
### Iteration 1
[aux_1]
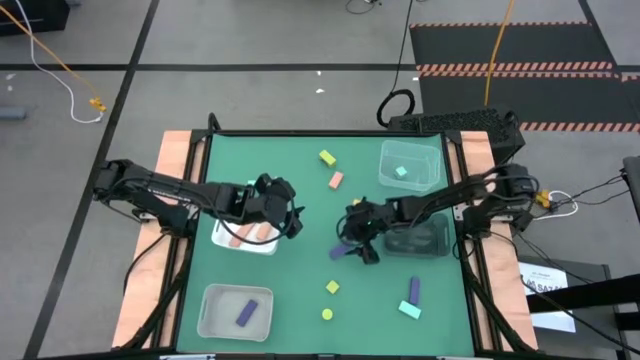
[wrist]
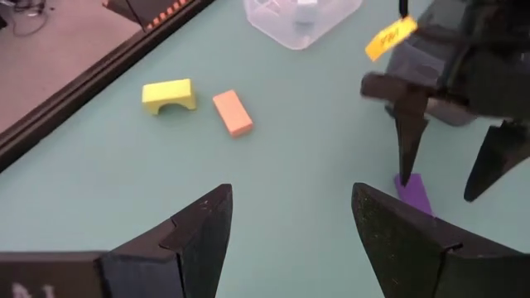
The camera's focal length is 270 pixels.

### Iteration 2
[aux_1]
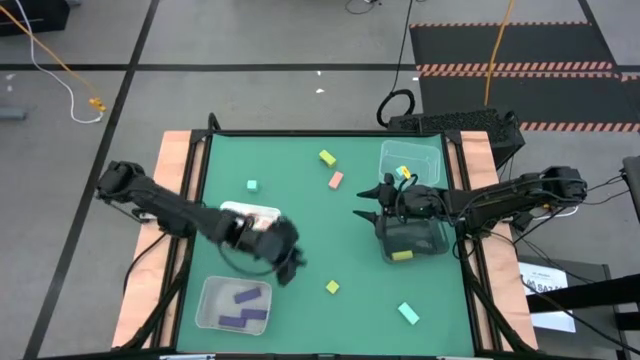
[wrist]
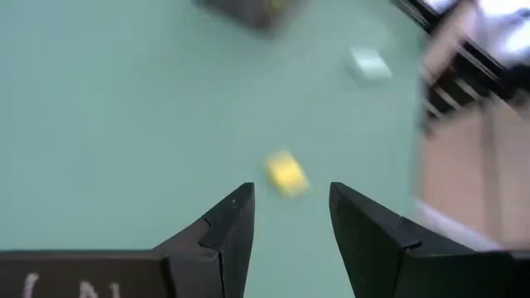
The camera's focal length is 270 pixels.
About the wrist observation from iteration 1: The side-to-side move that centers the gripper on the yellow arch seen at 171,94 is 131 millimeters left.
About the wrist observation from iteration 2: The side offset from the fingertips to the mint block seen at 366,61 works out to 139 millimeters right.
